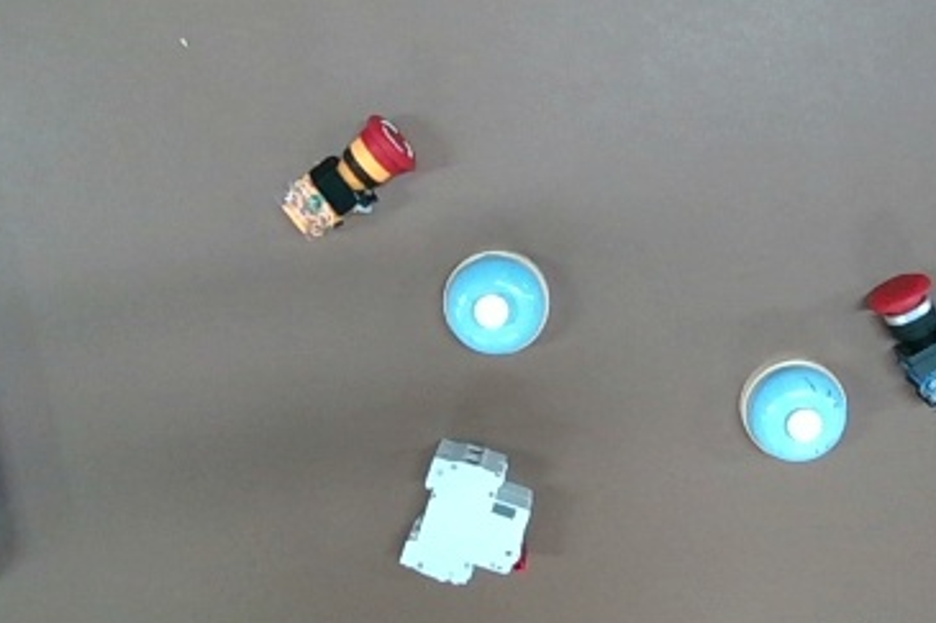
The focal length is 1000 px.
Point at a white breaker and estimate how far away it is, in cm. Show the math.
Location: (473, 521)
Endpoints: (451, 584), (495, 453)
Size in pixels = sqrt((495 - 451)^2 + (584 - 453)^2) = 138 px
True size: about 8.4 cm
Depth = focal length * true size / size in pixels = 1000 * 8.4 / 138 = 60.9 cm
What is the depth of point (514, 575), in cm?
64.3
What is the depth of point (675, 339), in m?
0.615
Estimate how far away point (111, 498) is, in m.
0.635
